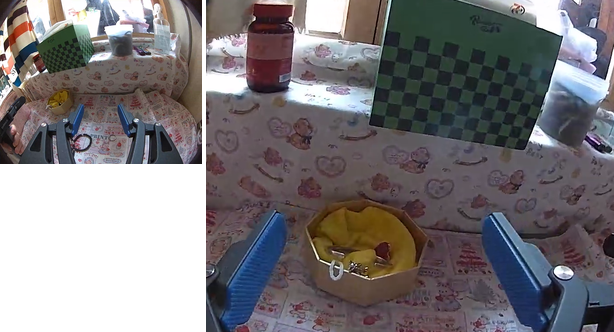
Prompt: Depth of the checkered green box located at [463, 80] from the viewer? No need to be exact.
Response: approximately 0.25m

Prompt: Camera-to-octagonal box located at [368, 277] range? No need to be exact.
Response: approximately 0.24m

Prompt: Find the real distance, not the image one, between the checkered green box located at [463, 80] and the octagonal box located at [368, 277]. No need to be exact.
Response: approximately 0.20m

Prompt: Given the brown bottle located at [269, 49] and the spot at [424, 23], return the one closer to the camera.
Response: the spot at [424, 23]

